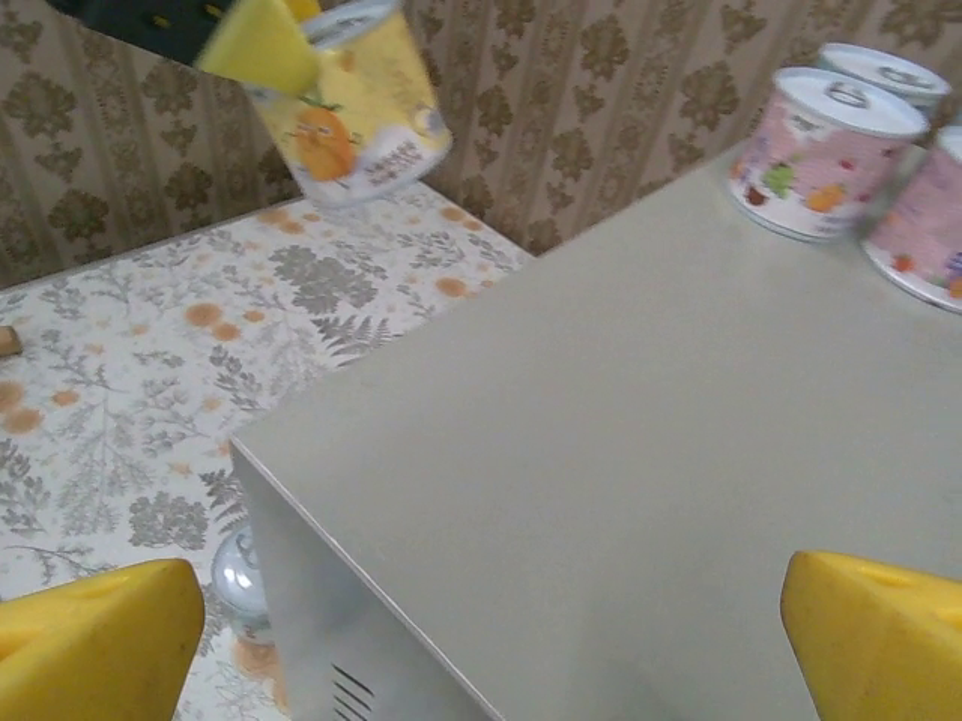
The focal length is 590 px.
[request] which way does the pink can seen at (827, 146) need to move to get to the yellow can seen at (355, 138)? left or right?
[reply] Left.
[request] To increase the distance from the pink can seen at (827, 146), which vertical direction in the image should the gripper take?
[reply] Down.
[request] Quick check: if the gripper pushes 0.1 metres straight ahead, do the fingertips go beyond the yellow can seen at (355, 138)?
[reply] No.
